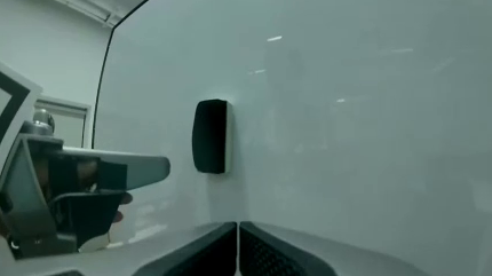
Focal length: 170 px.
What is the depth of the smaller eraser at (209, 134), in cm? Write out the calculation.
Real size ≈ 10.8 cm
Edge pixels: (208, 173), (210, 100)
Size in the image = √((210 − 208)² + (173 − 100)²) = 73 px
Distance from the camera = focal length × real size / size in the image = 170 × 10.8 / 73 = 25.2 cm
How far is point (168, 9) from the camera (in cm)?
40.2
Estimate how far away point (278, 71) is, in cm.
24.4
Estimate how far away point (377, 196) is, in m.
0.168
